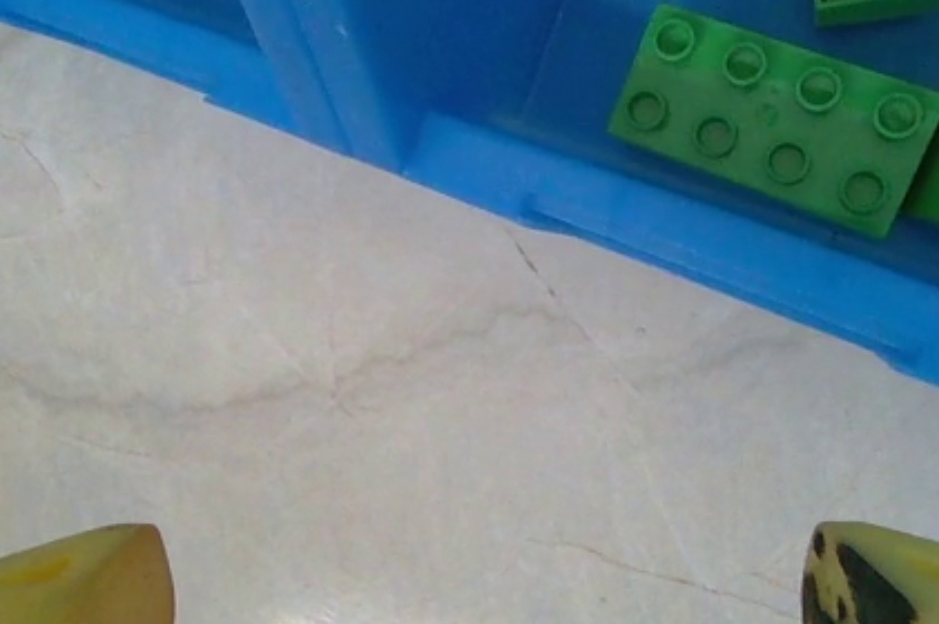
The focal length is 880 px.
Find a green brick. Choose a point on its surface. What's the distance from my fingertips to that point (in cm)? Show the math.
Where the fingertips would meet: pixel (485, 569), depth ≈ 9.3 cm
Green brick: pixel (801, 125), depth ≈ 18.2 cm
Forward = object depth − fingertip depth = 18.2 − 9.3 = 8.9 cm
Right of the fingertips ≈ 6.7 cm
Down from the fingertips ≈ -5.9 cm
Total distance = √(forward² + right² + down²) = √(8.9² + 6.7² + (-5.9)²) = 12.6 cm
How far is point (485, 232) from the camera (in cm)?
23.2
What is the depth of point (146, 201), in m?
0.27
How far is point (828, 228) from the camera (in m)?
0.19
